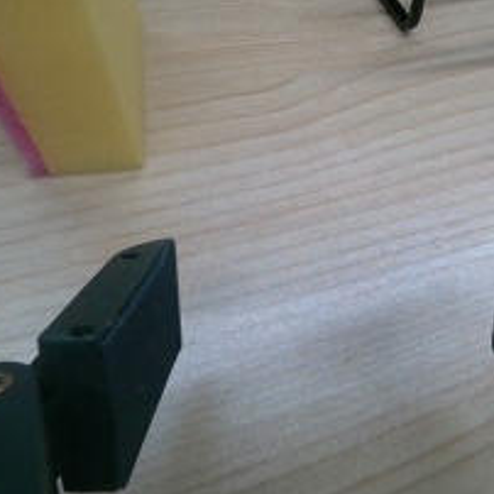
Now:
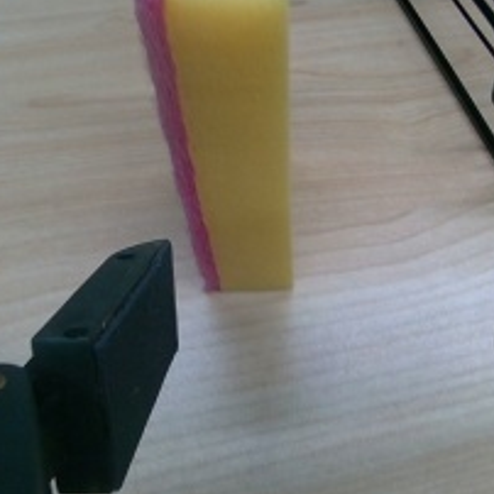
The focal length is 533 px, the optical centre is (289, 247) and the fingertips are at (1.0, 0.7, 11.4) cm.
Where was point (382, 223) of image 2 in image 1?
[260, 93]
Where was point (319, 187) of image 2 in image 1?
[184, 58]
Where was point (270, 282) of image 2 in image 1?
[113, 165]
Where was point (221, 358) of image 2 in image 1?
[50, 250]
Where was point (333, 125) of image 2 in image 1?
out of view
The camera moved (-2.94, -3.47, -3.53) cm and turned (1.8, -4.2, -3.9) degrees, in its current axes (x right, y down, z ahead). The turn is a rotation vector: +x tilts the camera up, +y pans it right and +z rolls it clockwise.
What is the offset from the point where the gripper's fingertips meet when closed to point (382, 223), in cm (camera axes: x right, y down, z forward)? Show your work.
In image 1: (260, 93)
Lens distortion: small
With the camera's turn undone = (260, 93) rotated by (-1.8, 4.2, 3.9) degrees = (309, 111)
Parallax in y = 111 - 223 = -112 px
Pixels from centre = 111 - 247 = -136 px
Depth = (focal length * move down - pixels from centre * move ahead) / parallax = (533 * (-3.47) - (-136) * (-3.53)) / (-112) = (-1849.51 - 480.08) / (-112) = -2329.59 / (-112) = 20.8 cm
Right of the camera = (x - centre x) * depth / focal length = (382 - 289) * 20.8 / 533 = 3.6 cm
Down from the camera = (y - centre y) * depth / focal length = (223 - 247) * 20.8 / 533 = -0.9 cm
From the fingertips = (right, down, depth) - fingertips = (3.6, -0.9, 20.8) - (1.0, 0.7, 11.4) = (2.6, -1.6, 9.4) cm
Would the fingertips close on that exact spot? no
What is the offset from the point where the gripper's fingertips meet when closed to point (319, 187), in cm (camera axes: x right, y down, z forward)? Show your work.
In image 1: (184, 58)
Lens distortion: small
With the camera's turn undone = (184, 58) rotated by (-1.8, 4.2, 3.9) degrees = (237, 73)
Parallax in y = 73 - 187 = -114 px
Pixels from centre = 73 - 247 = -174 px
Depth = (focal length * move down - pixels from centre * move ahead) / parallax = (533 * (-3.47) - (-174) * (-3.53)) / (-114) = (-1849.51 - 614.22) / (-114) = -2463.73 / (-114) = 21.6 cm
Right of the camera = (x - centre x) * depth / focal length = (319 - 289) * 21.6 / 533 = 1.2 cm
Down from the camera = (y - centre y) * depth / focal length = (187 - 247) * 21.6 / 533 = -2.4 cm
From the fingertips = (right, down, depth) - fingertips = (1.2, -2.4, 21.6) - (1.0, 0.7, 11.4) = (0.2, -3.1, 10.2) cm
Would the fingertips close on that exact spot? no
